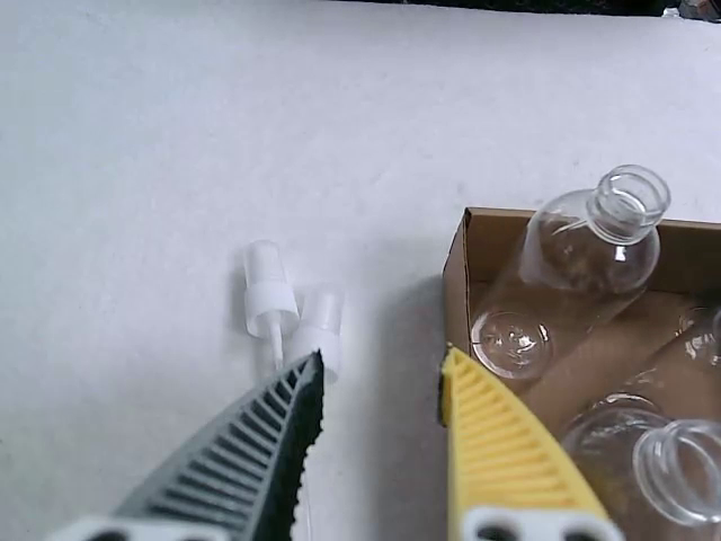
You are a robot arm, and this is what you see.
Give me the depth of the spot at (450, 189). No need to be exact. 0.28 metres
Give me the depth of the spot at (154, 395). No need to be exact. 0.22 metres
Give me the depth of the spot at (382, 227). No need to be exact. 0.27 metres
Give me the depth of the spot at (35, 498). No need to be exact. 0.20 metres
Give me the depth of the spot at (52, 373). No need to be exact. 0.22 metres
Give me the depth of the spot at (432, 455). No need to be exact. 0.22 metres
